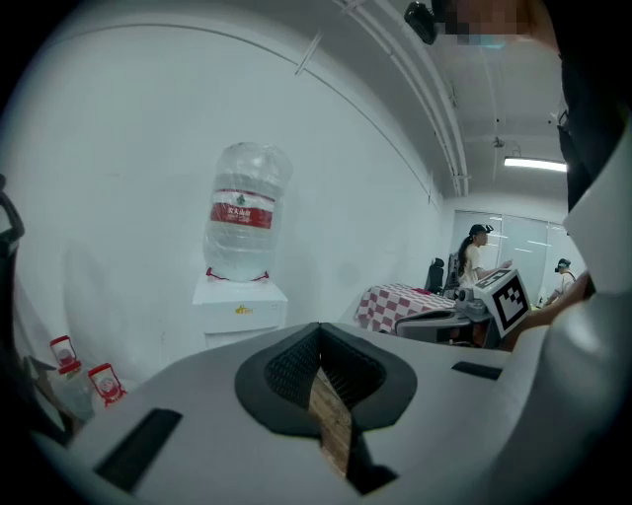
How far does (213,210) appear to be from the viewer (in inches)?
15.05

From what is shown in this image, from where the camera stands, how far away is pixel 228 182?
363mm

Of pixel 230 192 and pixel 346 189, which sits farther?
pixel 346 189

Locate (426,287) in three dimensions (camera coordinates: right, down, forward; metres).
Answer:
(2.240, 0.723, 2.601)

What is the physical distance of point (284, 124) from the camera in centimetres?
60.0

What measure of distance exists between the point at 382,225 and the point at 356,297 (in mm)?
646

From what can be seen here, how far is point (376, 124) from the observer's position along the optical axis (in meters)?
0.997

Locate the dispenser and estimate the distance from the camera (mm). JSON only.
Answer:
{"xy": [240, 303], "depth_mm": 383}

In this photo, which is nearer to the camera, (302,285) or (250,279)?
(250,279)

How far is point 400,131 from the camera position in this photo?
1.241 meters

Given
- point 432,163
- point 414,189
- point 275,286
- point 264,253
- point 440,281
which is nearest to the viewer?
point 264,253

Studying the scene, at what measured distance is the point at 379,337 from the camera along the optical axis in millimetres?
75

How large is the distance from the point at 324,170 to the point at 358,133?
48.9 centimetres

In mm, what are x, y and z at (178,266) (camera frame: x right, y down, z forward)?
(-547, 58, 465)

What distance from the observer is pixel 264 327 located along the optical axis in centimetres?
43.8

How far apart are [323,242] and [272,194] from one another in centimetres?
47.7

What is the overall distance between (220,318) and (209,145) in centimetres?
63.8

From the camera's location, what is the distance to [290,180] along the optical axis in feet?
2.252
